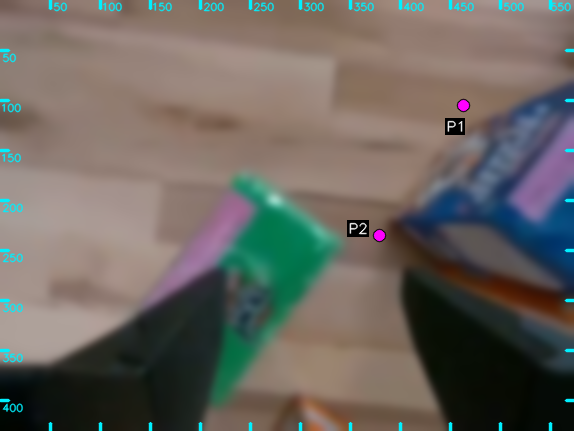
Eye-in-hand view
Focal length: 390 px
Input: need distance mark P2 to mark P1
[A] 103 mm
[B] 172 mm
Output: [A]
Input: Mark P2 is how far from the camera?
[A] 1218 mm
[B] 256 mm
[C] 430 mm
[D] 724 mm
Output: [B]
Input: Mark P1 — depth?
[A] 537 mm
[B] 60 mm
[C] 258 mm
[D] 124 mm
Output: [C]
